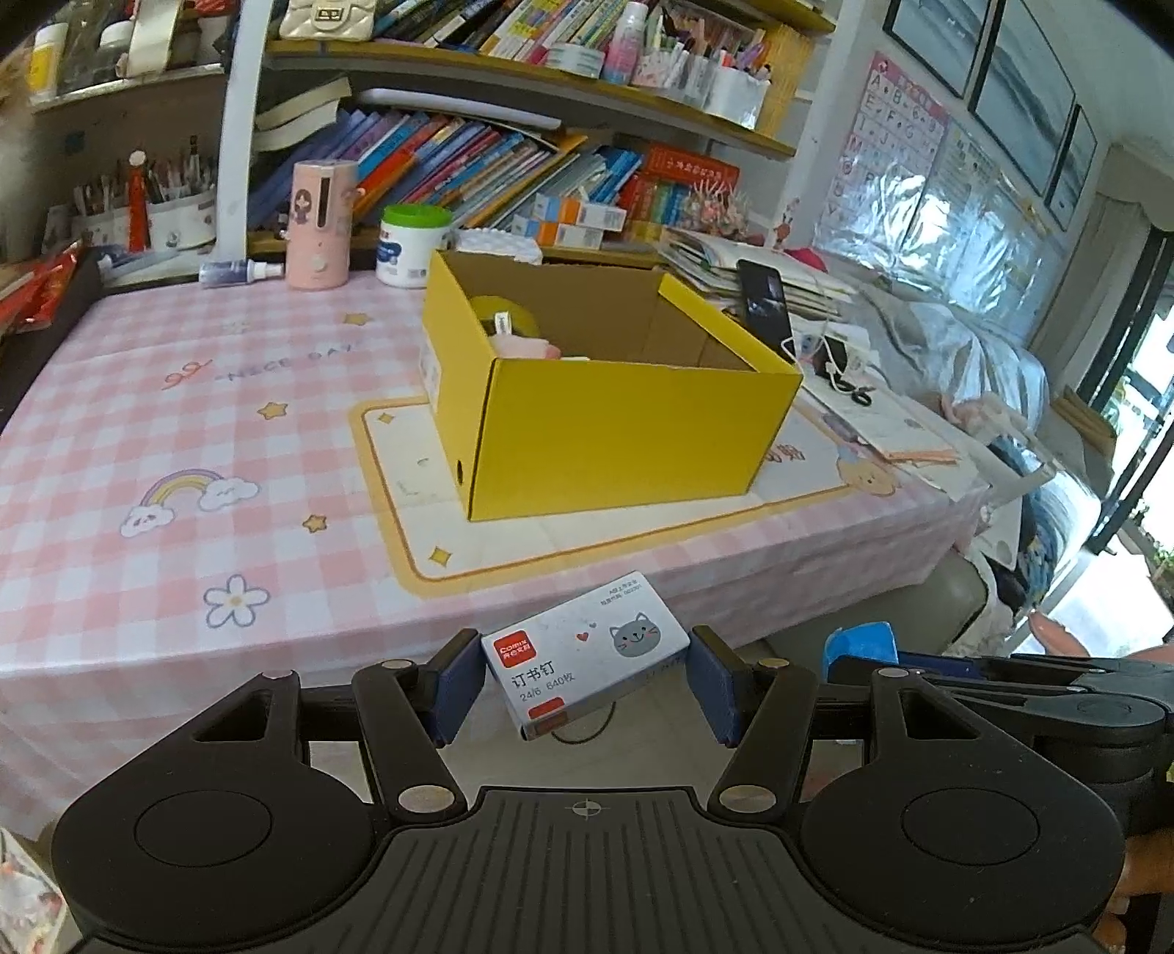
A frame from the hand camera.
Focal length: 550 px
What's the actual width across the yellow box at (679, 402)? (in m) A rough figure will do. Approximately 0.28 m.
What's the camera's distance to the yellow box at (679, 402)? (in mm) Approximately 332 mm.
